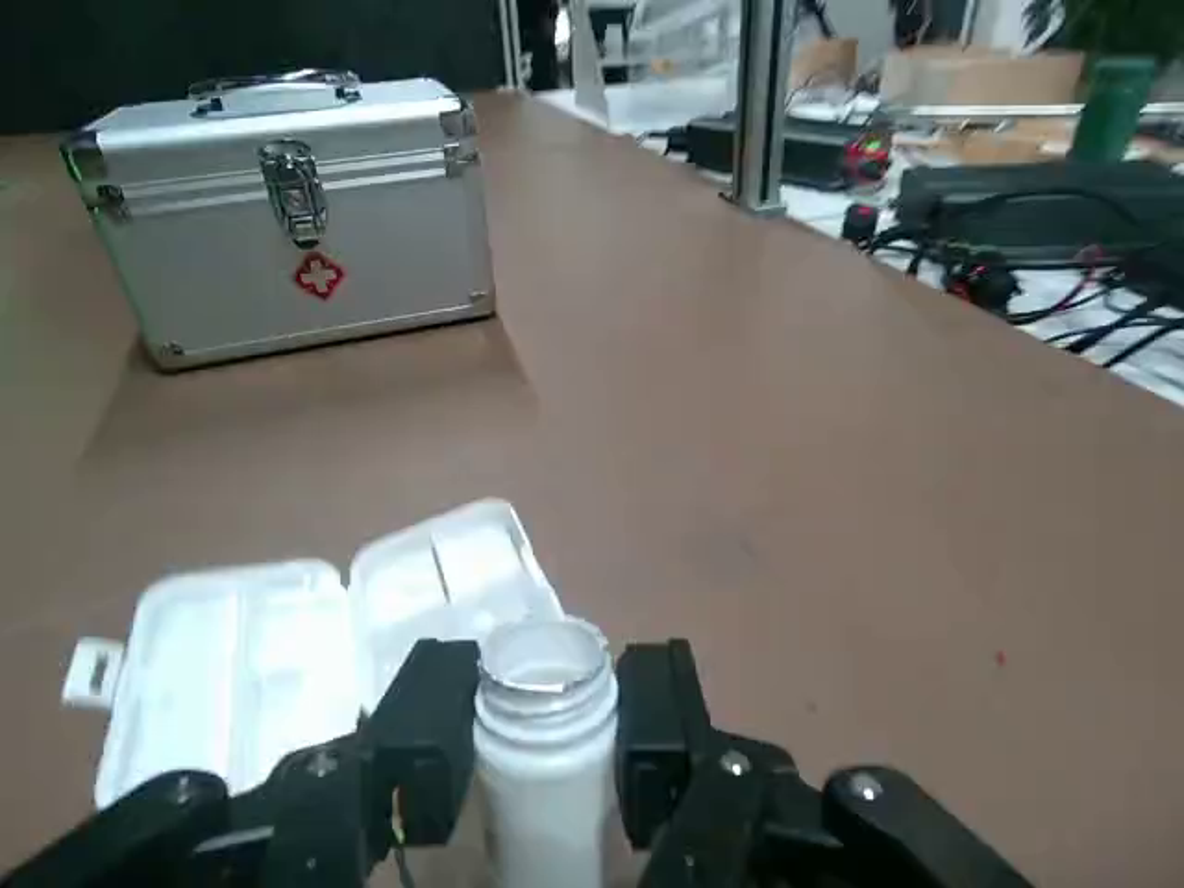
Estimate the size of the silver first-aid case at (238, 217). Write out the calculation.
Actual size ≈ 24.1 cm
Edge pixels: (106, 240), (480, 176)
Size in the image = √((480 − 106)² + (240 − 176)²) = 379 px
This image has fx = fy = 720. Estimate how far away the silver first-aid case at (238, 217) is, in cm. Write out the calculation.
Distance from the camera = focal length × actual size / size in the image = 720 × 24.1 / 379 = 45.8 cm
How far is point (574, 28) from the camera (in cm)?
135.1
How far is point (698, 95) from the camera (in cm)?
136.7
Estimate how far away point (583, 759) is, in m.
0.12
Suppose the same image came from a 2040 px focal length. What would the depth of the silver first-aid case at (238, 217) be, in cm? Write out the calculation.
Distance from the camera = focal length × actual size / size in the image = 2040 × 24.1 / 379 = 129.7 cm
